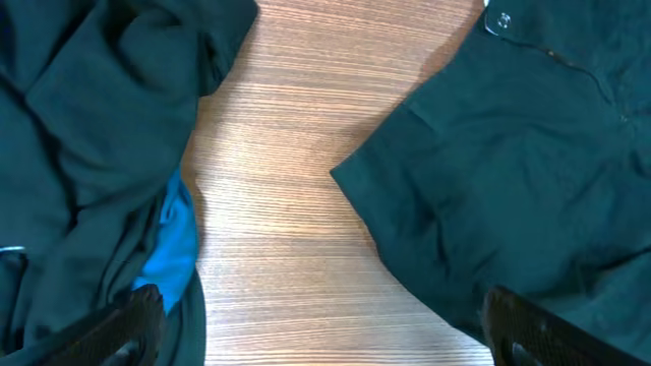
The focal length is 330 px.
Depth-wise, along the approach, the blue garment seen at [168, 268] lies in front of the fingers by 13.9 cm.
Straight-line range from the fingertips to the fabric seen at [493, 182]: 31.2 cm.
From the hand's current position, the blue garment is to the left.
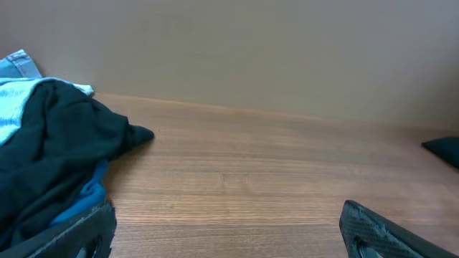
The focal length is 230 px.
Depth-wise, along the approach, the black garment seen at [74, 135] lies in front of the fingers by 19.4 cm.
Straight-line range from the fingertips to the fabric seen at [16, 87]: 38.7 cm.
From the hand's current position, the black garment seen at [74, 135] is to the left.
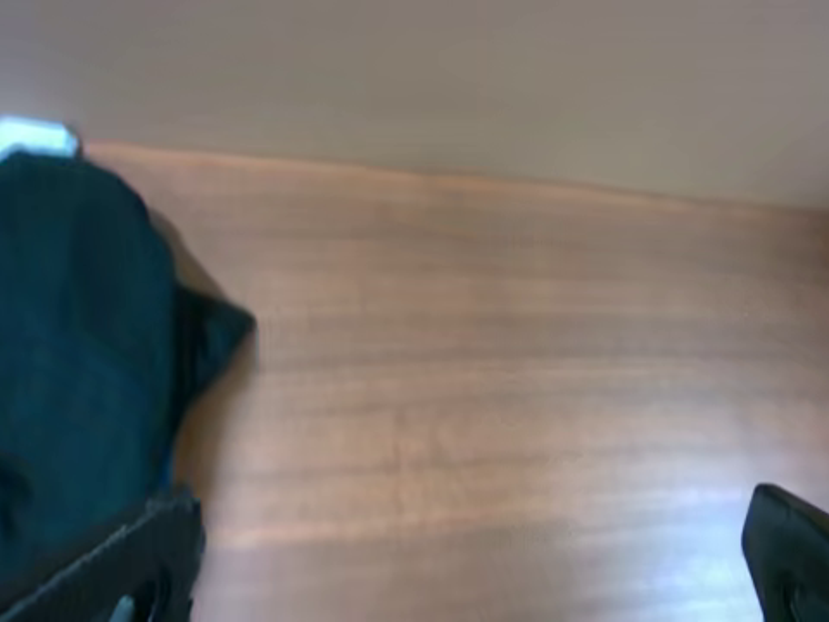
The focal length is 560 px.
Depth-wise, along the approach, the black garment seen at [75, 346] lies in front of the fingers by 23.1 cm.
From the hand's current position, the black garment is to the left.
